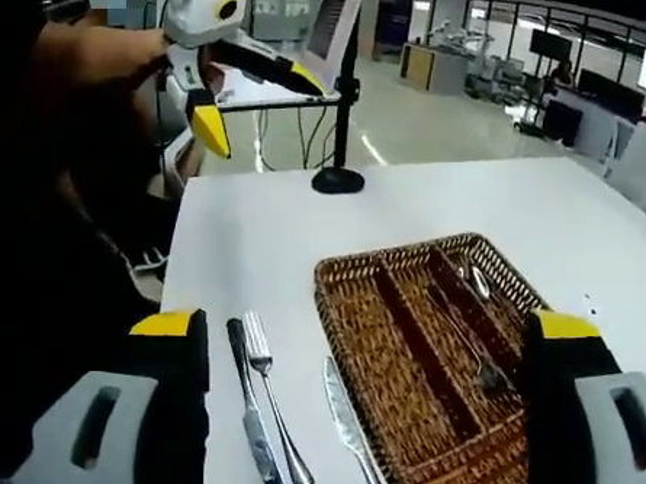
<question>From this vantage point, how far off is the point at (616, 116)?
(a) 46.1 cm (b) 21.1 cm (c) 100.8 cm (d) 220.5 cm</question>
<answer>d</answer>
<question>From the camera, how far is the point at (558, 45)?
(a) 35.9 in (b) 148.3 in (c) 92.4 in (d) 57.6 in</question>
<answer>c</answer>
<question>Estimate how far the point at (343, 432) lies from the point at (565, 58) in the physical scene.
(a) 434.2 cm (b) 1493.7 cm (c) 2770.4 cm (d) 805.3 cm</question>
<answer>a</answer>
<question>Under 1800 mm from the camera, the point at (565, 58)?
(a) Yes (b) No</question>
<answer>b</answer>
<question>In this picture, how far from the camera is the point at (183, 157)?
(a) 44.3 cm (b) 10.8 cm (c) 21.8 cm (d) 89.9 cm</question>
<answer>d</answer>
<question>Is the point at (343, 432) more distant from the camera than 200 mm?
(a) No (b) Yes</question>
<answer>b</answer>
